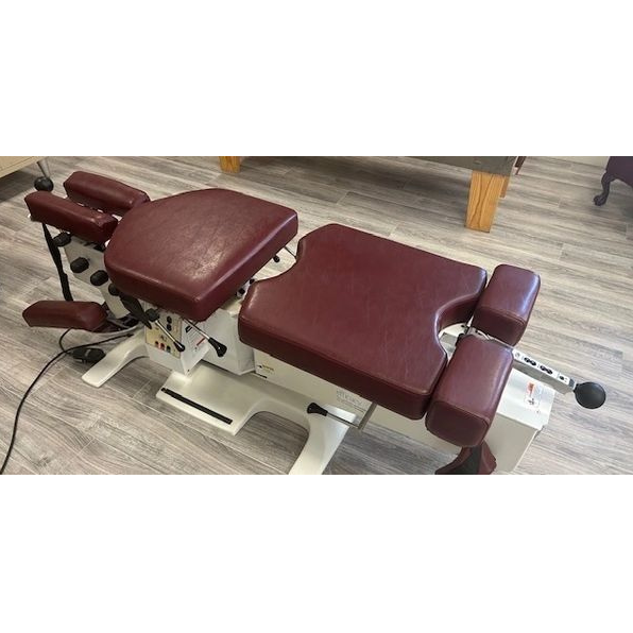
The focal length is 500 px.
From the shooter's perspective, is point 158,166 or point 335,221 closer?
point 335,221

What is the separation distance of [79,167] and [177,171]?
57cm

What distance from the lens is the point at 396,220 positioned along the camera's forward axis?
2271mm

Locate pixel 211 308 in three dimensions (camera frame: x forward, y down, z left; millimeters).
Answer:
(1064, -17, 223)

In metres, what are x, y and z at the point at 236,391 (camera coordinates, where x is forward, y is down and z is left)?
(1.44, 0.22, 0.23)

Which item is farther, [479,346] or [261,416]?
[261,416]

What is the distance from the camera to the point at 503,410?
1.01 meters

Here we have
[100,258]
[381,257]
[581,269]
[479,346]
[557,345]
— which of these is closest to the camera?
[479,346]

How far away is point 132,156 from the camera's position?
2.76m

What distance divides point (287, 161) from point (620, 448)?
205cm

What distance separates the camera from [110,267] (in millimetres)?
1107

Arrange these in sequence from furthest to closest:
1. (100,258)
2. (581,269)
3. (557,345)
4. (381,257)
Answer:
1. (581,269)
2. (557,345)
3. (100,258)
4. (381,257)

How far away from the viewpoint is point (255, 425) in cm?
142

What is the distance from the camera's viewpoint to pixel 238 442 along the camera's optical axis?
1.38 m

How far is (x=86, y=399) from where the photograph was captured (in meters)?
1.47

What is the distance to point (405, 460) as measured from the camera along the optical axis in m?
1.35

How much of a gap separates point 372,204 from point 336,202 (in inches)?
6.8

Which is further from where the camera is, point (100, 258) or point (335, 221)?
point (335, 221)

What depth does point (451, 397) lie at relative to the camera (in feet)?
2.82

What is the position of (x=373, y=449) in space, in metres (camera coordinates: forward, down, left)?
(1.38, 0.37, -0.16)

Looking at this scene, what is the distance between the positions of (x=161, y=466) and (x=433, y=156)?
5.63ft

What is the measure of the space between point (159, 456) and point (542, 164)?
2.46m

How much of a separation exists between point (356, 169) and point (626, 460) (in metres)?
1.83
